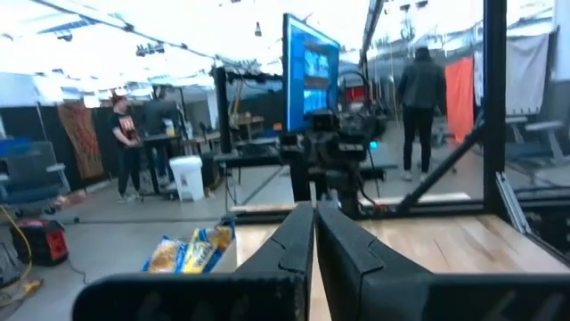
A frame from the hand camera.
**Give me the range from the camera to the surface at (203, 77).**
roughly 5.05 m

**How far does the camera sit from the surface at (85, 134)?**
roughly 4.53 m

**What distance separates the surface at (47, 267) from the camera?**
roughly 2.56 m

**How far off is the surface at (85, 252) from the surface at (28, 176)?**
roughly 1.35 m

